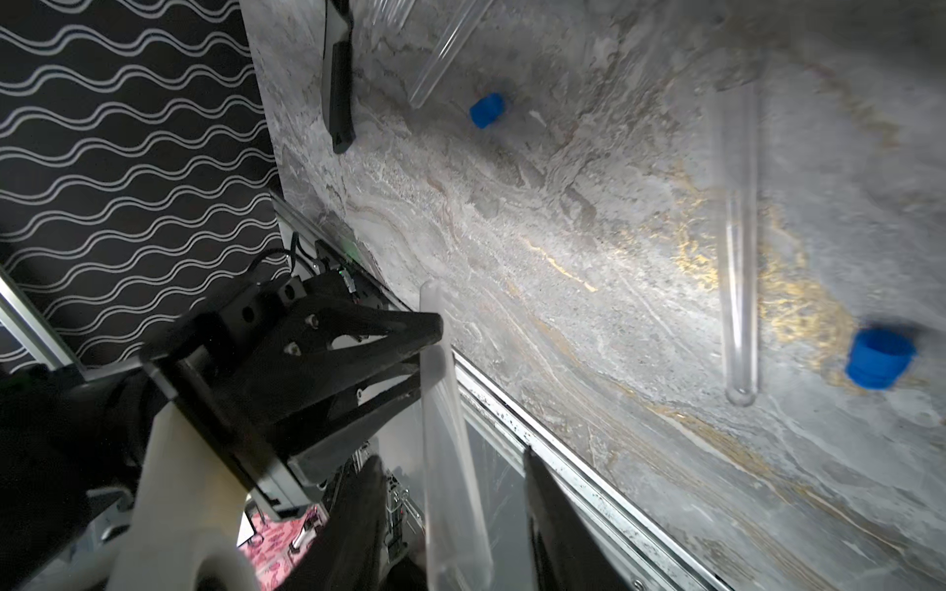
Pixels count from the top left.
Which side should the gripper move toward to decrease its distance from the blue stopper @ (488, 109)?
Right.

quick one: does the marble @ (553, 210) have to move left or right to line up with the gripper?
Left.

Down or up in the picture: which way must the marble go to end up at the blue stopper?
Up.

